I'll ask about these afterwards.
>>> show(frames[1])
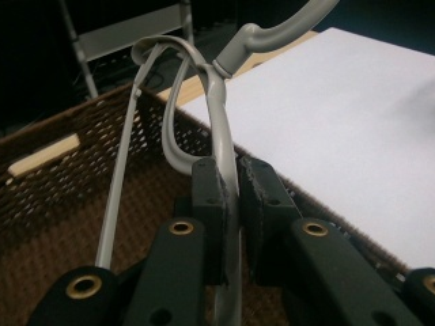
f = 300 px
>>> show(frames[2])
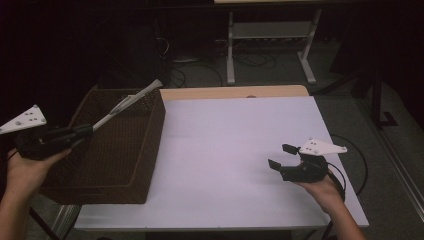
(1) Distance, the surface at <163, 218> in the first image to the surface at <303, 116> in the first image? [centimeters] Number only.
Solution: 30.2
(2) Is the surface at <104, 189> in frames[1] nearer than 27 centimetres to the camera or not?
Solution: nope
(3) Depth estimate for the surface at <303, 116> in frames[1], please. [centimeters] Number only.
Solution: 51.3
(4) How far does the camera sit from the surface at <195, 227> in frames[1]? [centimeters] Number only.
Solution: 6.9
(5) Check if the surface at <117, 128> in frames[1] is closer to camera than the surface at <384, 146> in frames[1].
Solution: yep
